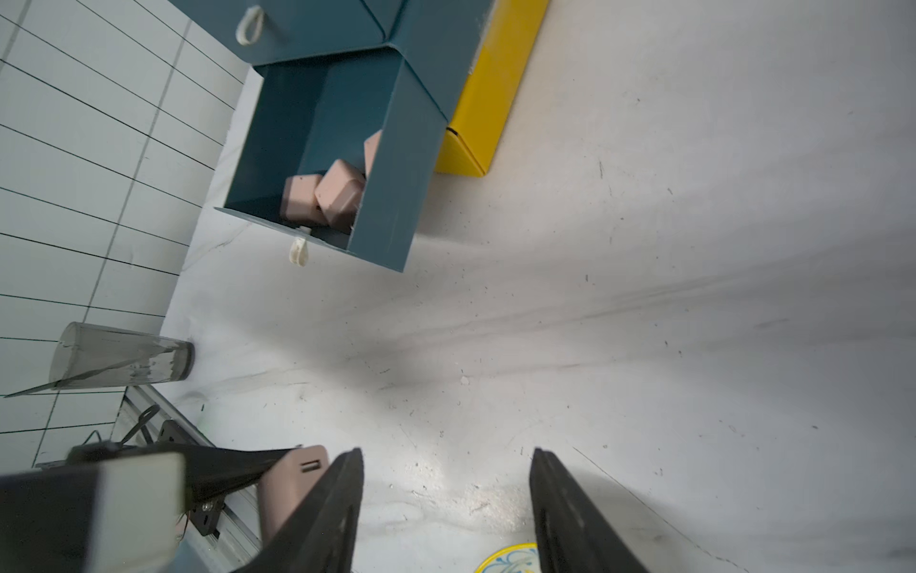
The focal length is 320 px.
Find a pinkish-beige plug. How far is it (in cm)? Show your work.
Pixel: (338, 192)
Opposite edges: (328, 224), (348, 163)
Apparent span = √((348 − 328)² + (224 − 163)²) = 64 px
Real span ≈ 5.0 cm
Distance from the camera = focal length × real span ÷ apparent span = 320 × 5.0 ÷ 64 = 25.0 cm
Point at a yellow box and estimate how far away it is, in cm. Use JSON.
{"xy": [481, 112], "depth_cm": 27.8}
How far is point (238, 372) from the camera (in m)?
0.449
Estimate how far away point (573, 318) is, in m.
0.248
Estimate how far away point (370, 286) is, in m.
0.362
